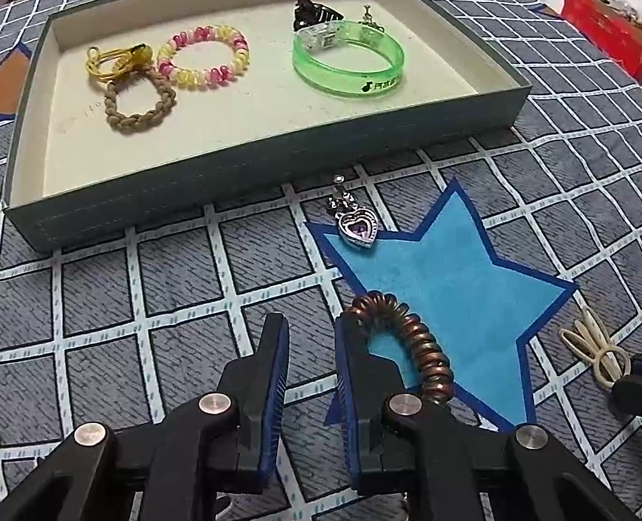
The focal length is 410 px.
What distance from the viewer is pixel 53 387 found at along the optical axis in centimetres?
13.5

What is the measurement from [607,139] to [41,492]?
1.183 ft

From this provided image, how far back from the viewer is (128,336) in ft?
0.49

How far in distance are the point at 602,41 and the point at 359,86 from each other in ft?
5.11

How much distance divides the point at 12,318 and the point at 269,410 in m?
0.14

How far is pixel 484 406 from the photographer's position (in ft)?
0.49

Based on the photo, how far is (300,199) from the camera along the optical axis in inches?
7.61

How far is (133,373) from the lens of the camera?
14.3cm

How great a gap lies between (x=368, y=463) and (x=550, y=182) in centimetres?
21.4

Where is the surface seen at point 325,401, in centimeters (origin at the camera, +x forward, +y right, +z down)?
(14.7, 0.2, 5.3)

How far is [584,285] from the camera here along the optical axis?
7.14 inches

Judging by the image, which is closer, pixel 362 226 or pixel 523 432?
pixel 523 432

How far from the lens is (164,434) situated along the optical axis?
67 millimetres

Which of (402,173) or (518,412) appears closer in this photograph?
(518,412)

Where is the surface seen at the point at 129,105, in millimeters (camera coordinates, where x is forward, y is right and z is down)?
(213, -115, -91)

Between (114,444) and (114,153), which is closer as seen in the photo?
(114,444)

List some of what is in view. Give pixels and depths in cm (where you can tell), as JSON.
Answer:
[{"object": "green bangle", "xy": [349, 69]}, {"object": "blue star", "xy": [455, 297], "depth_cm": 17.3}, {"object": "cream bow clip", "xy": [594, 343], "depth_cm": 16.3}, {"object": "heart pendant", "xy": [357, 224], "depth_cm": 18.5}, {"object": "shallow green tray", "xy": [190, 191], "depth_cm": 17.2}, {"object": "brown coil hair tie", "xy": [409, 343]}]

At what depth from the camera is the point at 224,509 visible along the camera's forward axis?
12.2 cm
